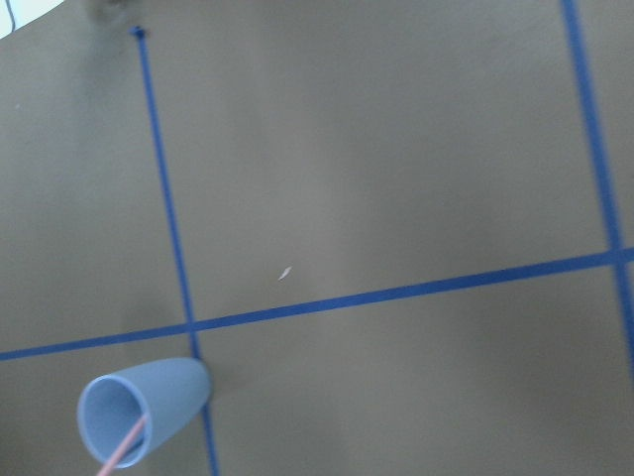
### Is the spot at pixel (575, 176) nearer the camera than the spot at pixel (52, 97), or is it the reverse?
the spot at pixel (575, 176)

### What's the z-distance of the spot at pixel (176, 49) from the camera? In centimetres, please.
48.3 centimeters

### Compute the depth of the spot at pixel (478, 203) in camera coordinates. In centimetres, please.
37.7 centimeters

### Does the spot at pixel (10, 426) or the spot at pixel (382, 127) sit farther from the camera?
the spot at pixel (10, 426)

### how far away is the spot at pixel (457, 158) from the camera in this shot
In centimetres, please.
38.3 centimeters

### Please determine how far apart the spot at pixel (176, 49) and the spot at pixel (457, 158) are. In centimetres, please.
31.3 centimeters

